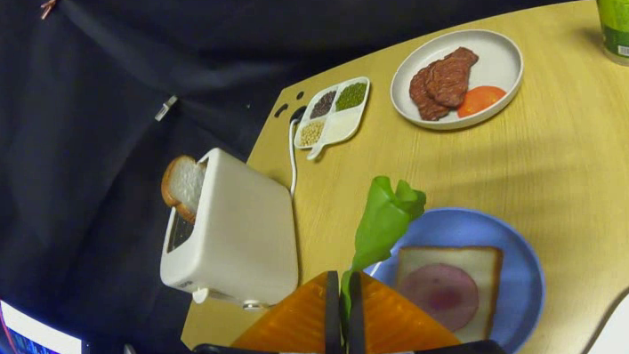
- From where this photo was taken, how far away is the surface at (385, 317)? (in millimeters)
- 99 mm
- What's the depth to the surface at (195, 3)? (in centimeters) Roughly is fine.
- 59 cm
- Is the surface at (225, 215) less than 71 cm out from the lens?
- yes
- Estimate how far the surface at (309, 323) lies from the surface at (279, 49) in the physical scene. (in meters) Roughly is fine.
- 0.75 m
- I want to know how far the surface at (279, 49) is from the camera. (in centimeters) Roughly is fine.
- 69 cm
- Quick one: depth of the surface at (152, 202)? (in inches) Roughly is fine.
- 36 in
